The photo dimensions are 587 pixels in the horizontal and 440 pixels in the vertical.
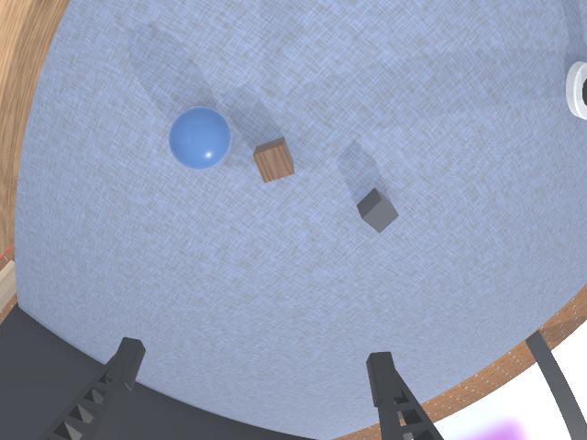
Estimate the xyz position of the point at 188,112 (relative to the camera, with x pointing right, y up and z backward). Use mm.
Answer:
(-101, 104, -250)

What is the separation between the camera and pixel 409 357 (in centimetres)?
55.3

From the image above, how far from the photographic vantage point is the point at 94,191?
0.340 m

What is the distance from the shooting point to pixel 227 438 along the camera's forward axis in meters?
0.691

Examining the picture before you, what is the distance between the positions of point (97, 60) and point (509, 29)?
50.8cm

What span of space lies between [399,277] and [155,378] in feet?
2.153

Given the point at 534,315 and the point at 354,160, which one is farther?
the point at 534,315

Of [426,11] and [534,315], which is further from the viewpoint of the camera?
[534,315]

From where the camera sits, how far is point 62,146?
302 millimetres

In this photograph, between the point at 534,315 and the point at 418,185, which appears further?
the point at 534,315

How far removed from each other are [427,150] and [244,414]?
850 mm

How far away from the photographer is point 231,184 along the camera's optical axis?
0.341m

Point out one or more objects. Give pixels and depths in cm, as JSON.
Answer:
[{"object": "ball", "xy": [200, 137], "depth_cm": 24.6}, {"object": "cube", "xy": [273, 159], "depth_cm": 29.1}, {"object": "block", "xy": [377, 210], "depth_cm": 32.3}]

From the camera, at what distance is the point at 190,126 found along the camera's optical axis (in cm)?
24.3

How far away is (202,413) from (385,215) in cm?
80.8

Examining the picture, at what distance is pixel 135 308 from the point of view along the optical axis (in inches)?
18.35

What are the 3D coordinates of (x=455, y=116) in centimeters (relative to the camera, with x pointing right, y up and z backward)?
(19.7, 12.4, -29.4)

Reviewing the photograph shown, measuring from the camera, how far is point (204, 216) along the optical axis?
1.194 feet
